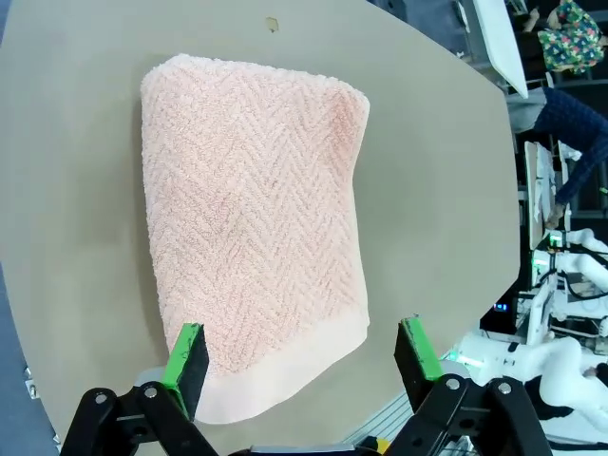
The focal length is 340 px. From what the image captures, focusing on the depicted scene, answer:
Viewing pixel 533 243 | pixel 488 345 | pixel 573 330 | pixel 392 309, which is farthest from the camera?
pixel 573 330

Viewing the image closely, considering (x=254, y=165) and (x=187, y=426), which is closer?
(x=187, y=426)

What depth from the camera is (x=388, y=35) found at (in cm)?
45.1

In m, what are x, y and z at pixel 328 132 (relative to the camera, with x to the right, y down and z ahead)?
(0.021, -0.086, 0.286)

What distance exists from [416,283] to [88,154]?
17.87 inches

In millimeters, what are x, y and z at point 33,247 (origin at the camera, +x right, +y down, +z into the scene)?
(-183, 9, 183)

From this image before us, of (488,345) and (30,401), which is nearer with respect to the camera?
(30,401)

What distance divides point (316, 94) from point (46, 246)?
0.787 ft

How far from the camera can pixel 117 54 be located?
214 millimetres

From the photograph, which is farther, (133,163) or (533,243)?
(533,243)

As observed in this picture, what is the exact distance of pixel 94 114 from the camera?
0.686ft

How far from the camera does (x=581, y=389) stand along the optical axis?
2.075ft

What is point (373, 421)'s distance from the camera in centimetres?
68.8

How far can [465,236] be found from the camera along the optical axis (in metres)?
0.627

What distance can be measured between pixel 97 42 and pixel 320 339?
1.016ft

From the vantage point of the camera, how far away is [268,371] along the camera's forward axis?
259mm

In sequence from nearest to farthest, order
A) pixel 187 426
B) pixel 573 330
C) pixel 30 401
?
1. pixel 187 426
2. pixel 30 401
3. pixel 573 330

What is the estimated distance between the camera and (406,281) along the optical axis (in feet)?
1.566

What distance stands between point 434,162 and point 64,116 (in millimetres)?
517

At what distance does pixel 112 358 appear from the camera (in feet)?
0.725

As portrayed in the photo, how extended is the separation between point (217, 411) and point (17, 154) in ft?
0.778

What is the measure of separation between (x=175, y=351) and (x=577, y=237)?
2810 millimetres

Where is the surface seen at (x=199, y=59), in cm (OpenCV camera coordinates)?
(-7.3, -12.1, 21.2)
